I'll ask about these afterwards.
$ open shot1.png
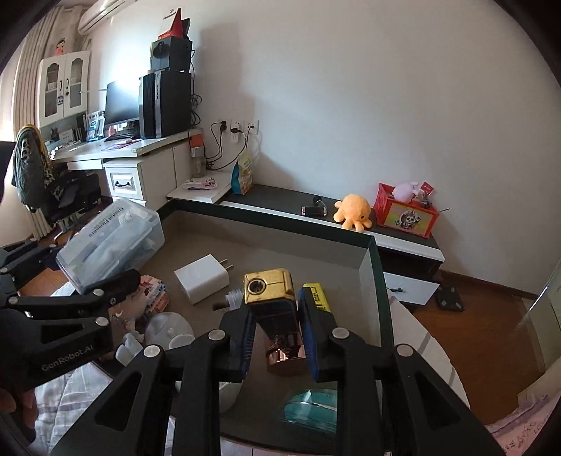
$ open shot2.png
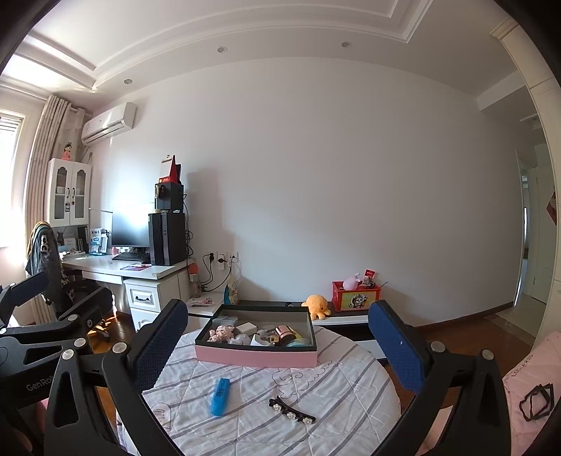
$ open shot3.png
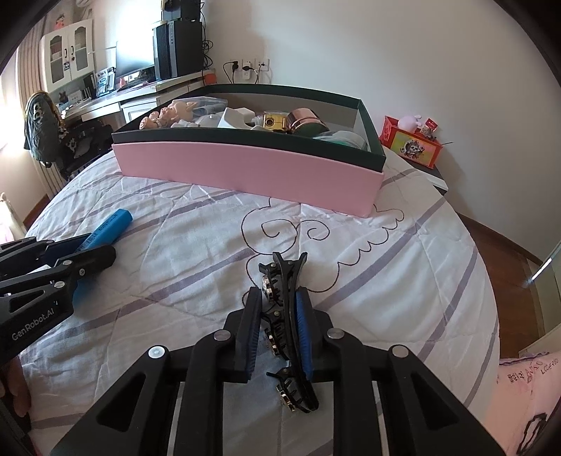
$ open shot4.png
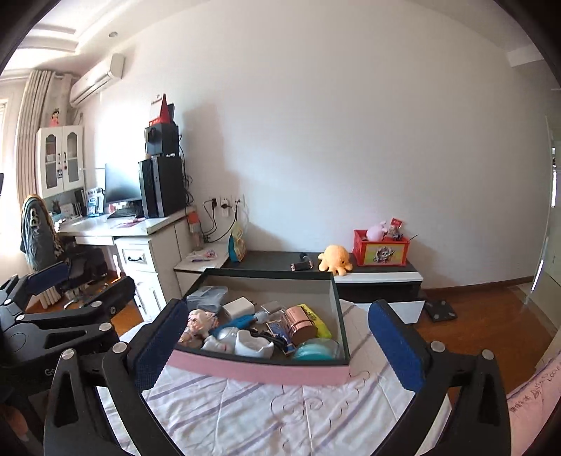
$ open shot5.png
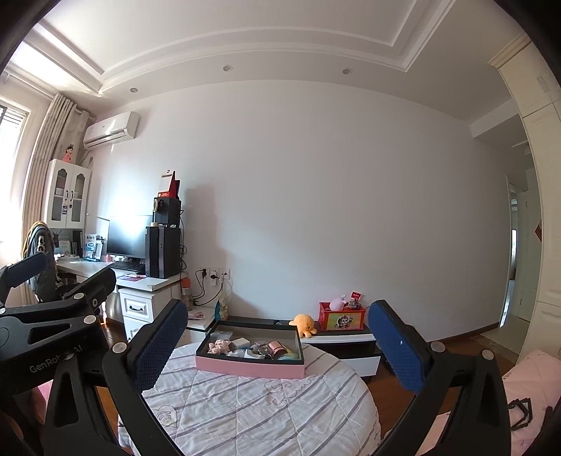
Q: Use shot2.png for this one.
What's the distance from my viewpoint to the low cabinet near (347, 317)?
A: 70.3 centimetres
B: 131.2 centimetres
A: B: 131.2 centimetres
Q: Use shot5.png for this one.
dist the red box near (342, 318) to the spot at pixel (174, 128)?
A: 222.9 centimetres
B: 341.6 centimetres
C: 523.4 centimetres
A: A: 222.9 centimetres
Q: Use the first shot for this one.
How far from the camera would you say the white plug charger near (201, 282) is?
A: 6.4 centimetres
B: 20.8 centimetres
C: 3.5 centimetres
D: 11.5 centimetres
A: B: 20.8 centimetres
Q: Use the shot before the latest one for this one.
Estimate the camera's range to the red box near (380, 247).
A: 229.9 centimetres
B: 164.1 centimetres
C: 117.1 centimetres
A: C: 117.1 centimetres
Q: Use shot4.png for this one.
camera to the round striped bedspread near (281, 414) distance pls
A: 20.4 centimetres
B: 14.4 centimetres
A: A: 20.4 centimetres
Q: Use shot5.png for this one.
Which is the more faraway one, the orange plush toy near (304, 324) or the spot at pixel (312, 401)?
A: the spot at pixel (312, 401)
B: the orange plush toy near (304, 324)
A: B: the orange plush toy near (304, 324)
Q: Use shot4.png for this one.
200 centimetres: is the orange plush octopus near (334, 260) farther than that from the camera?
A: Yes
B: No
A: B: No
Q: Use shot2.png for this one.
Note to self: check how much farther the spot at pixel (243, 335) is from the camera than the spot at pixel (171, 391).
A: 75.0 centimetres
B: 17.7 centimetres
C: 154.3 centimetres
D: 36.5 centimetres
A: B: 17.7 centimetres
